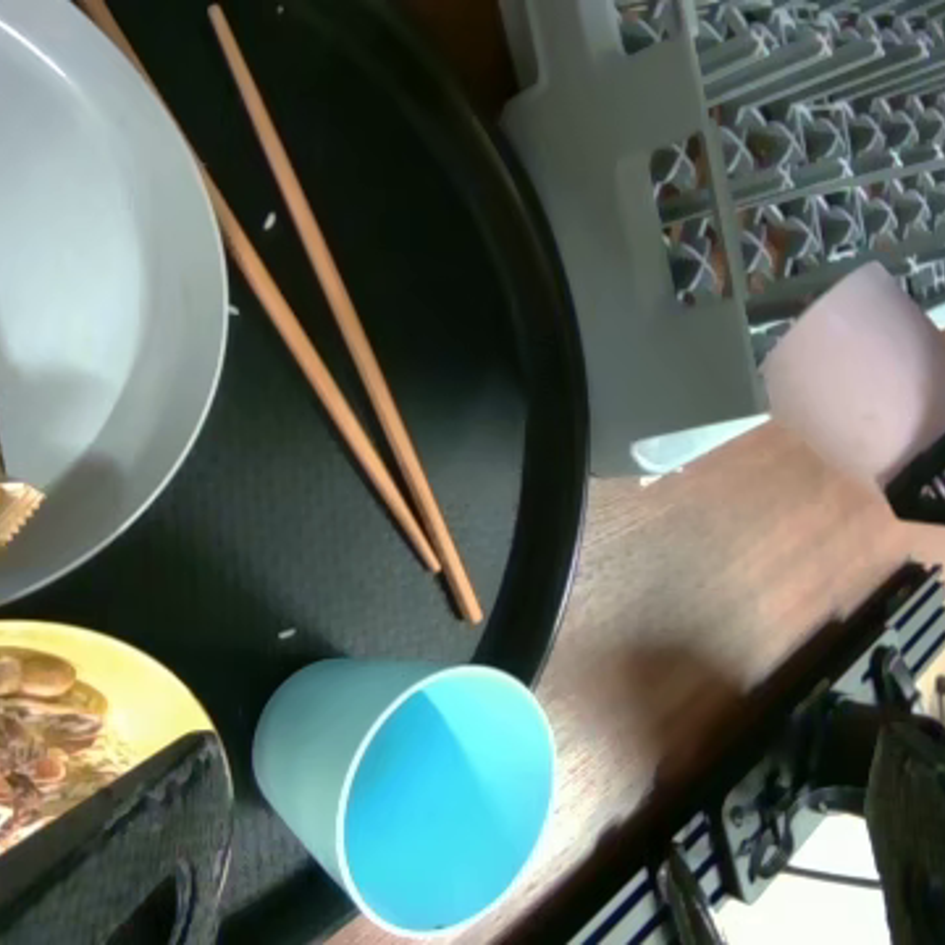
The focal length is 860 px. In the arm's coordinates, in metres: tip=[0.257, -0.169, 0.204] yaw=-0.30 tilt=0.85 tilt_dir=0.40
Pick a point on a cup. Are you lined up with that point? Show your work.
Cup: at (405, 746)
Spot straight below the gripper: (85, 607)
Error right in the image ≈ 0.101 m
Error up in the image ≈ -0.053 m
Image right, in the arm's axes = (cos(yaw), sin(yaw)) = (cos(-0.30), sin(-0.30)) = (0.955, -0.296)
Image up, in the arm's axes = (-sin(yaw), cos(yaw)) = (0.296, 0.955)
Move = error right × image right + error up × image up = 0.101 × (0.955, -0.296) + (-0.053) × (0.296, 0.955) = (0.081, -0.081) m
New position = tip + move = (0.257, -0.169) + (0.081, -0.081) = (0.338, -0.250) m
Length of the move = √(0.081² + (-0.081)²) = 0.115 m
Lined up (within 0.02 m)? 0.115 ≥ 0.02, so no
